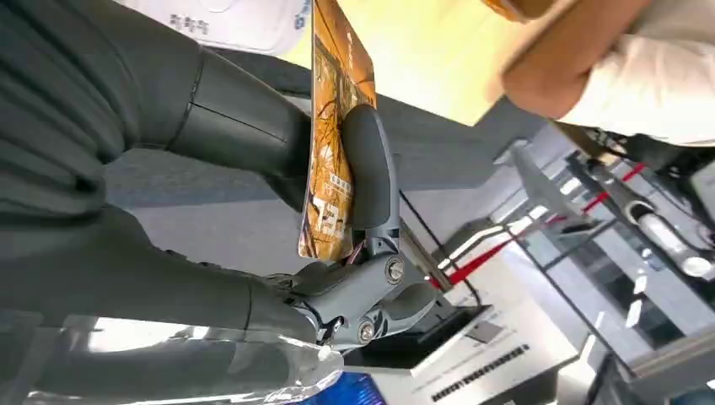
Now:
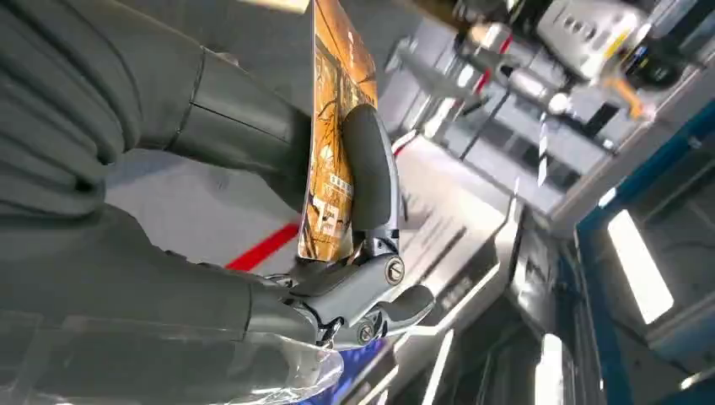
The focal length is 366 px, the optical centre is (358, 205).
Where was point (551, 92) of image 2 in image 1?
[689, 251]
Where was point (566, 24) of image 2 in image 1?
out of view
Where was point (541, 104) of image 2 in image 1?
[671, 256]
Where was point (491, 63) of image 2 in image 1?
[621, 199]
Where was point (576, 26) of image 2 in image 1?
out of view
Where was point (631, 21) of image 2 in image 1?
out of view
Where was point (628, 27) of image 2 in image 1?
out of view
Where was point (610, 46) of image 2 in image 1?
out of view
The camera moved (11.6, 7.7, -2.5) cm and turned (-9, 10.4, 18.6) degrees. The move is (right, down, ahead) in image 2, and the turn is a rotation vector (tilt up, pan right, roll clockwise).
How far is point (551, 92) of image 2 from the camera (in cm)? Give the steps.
In image 1: (689, 251)
Lens distortion: small
Without the rotation = (689, 251) rotated by (9, -10.4, -18.6) degrees = (578, 106)
Disparity in x = 578 − 551 = 27 px
Pixels from centre = 578 − 358 = 220 px
Depth = (focal length × move right − pixels from centre × move ahead) / disparity = (366 × 11.6 − 220 × (-2.5)) / 27 = (4245.6 − (-550)) / 27 = 4795.6 / 27 = 177.6 cm
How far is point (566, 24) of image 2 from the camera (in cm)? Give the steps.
In image 1: out of view, so can't triangulate
Estimated depth ≈ 157.5 cm
